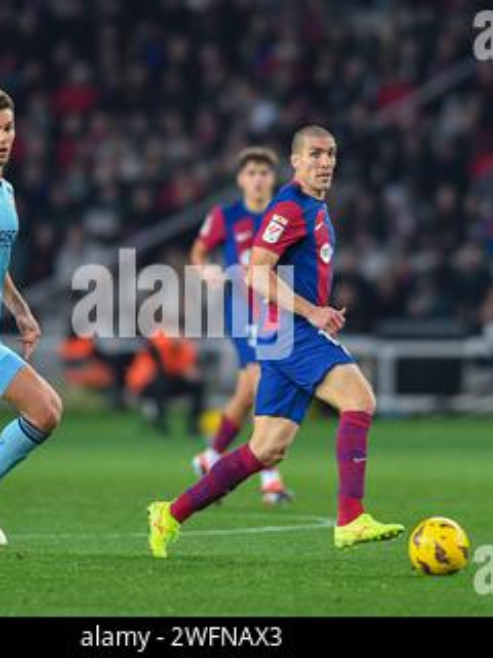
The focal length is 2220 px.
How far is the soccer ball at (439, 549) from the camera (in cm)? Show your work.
Opposite edges: (407, 545), (471, 545)
Real size ≈ 29.5 cm
Apparent size = 471 - 407 = 64 px
Depth = focal length * real size / apparent size = 2220 * 29.5 / 64 = 1023.3 cm
